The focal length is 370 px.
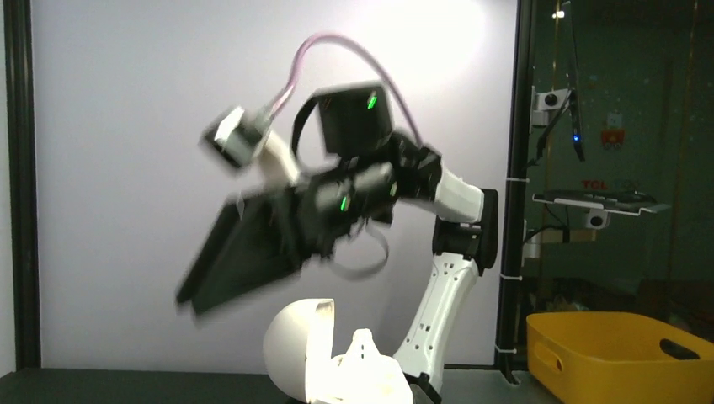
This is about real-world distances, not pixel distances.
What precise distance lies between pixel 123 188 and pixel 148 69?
0.249m

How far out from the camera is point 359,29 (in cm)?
73.5

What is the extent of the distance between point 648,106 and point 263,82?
271.4cm

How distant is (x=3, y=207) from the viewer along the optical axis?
2.359ft

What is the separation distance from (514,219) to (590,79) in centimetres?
220.0

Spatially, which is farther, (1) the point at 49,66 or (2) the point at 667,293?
(2) the point at 667,293

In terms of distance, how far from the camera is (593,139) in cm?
242.8

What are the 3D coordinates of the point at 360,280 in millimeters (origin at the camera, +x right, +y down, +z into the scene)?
(2, 160, 777)

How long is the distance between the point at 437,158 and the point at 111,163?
697 millimetres

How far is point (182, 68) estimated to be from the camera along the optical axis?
73.6cm

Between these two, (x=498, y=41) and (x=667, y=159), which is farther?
(x=667, y=159)

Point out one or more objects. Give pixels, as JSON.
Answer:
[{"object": "charging case", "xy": [324, 362]}]

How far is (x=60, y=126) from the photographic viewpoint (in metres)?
0.742

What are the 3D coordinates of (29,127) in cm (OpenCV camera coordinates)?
(-67.0, -15.7, 73.3)

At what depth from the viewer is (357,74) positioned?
0.742m

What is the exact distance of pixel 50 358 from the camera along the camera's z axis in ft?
2.514

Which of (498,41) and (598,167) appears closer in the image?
(498,41)

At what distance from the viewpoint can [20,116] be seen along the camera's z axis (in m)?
0.726
